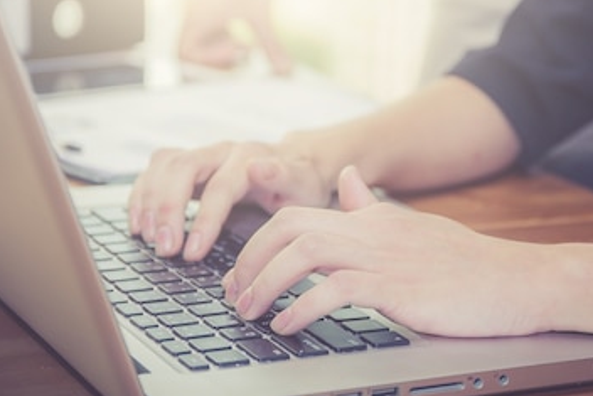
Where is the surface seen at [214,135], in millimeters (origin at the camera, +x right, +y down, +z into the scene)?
(-79, -60, 1269)

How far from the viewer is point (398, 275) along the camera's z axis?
0.77 metres

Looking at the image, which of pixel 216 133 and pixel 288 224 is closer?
pixel 288 224

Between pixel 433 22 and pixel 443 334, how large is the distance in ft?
4.31

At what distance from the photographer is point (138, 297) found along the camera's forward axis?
82 centimetres

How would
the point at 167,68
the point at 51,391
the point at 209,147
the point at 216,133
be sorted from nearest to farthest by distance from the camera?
the point at 51,391 → the point at 209,147 → the point at 216,133 → the point at 167,68

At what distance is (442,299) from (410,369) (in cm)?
7

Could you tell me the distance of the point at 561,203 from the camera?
1161mm

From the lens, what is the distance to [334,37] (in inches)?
123

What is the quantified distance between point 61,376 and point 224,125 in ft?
1.94

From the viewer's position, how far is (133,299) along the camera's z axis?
0.82 m

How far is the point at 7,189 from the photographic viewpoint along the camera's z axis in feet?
2.32

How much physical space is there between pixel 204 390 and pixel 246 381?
24 mm

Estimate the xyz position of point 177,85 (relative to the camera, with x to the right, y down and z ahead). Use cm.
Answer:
(-14, -13, 154)

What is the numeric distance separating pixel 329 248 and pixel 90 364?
166 millimetres

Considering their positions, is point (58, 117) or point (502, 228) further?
point (58, 117)

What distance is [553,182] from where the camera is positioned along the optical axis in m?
1.25

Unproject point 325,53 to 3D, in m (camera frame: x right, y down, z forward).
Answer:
(0.07, -0.36, 3.25)

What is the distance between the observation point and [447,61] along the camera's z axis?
1982mm

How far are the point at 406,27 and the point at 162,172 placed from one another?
1.87m

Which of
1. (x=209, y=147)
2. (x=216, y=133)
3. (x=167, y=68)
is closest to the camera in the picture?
(x=209, y=147)

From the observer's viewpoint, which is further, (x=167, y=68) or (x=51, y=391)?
(x=167, y=68)

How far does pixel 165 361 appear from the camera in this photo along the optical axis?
71 cm
